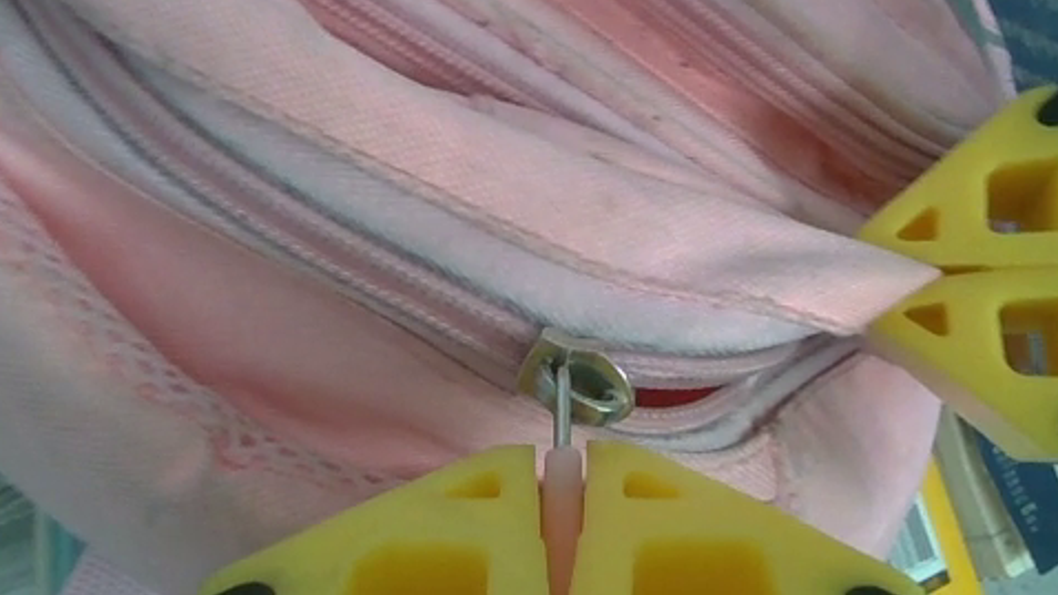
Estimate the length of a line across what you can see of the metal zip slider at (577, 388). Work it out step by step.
True size ~ 1.2 cm
Opposite edges: (543, 334), (601, 426)
Size in pixels = sqrt((601 - 543)**2 + (426 - 334)**2) = 109 px
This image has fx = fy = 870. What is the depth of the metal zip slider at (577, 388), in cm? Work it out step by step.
Distance = focal length * true size / size in pixels = 870 * 1.2 / 109 = 9.6 cm
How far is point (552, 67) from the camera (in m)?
0.120
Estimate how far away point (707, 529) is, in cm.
7.2
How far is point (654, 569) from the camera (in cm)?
7.1
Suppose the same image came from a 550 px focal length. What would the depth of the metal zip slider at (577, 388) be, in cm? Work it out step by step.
Distance = focal length * true size / size in pixels = 550 * 1.2 / 109 = 6.1 cm
